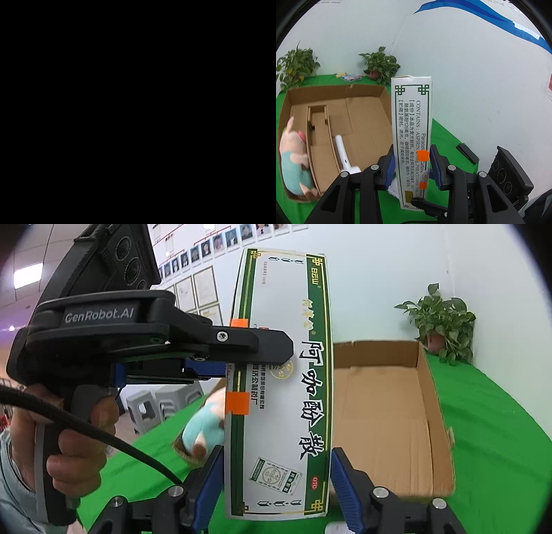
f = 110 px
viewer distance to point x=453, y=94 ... 0.73 m.
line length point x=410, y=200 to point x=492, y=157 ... 0.73 m.
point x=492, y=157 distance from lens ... 0.56 m.
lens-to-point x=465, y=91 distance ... 0.66 m.
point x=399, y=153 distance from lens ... 0.11 m.
